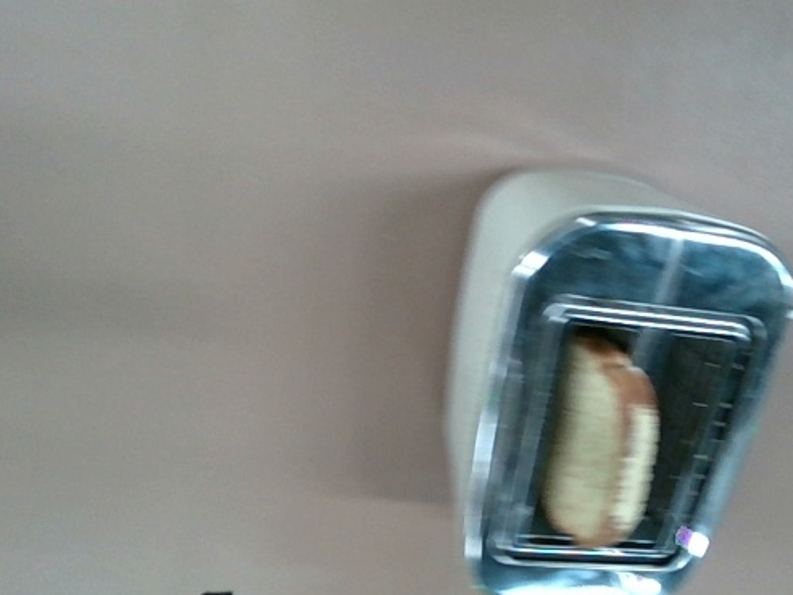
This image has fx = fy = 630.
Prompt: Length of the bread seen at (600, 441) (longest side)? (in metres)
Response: Around 0.110 m, longest side.

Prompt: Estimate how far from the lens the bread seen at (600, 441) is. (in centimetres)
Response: Approximately 31.4 cm.

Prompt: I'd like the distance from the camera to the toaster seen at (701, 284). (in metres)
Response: 0.305 m, roughly.

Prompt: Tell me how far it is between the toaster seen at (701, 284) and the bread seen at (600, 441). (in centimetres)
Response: Straight line: 9.2 cm.

